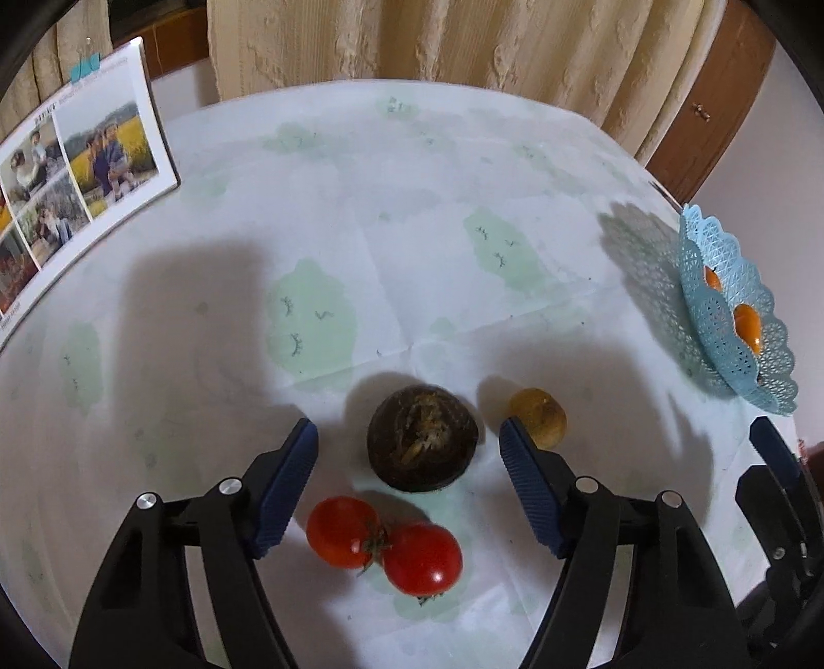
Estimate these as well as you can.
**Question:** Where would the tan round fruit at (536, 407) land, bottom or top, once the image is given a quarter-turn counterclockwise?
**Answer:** top

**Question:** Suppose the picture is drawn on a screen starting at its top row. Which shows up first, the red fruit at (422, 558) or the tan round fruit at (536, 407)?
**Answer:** the tan round fruit

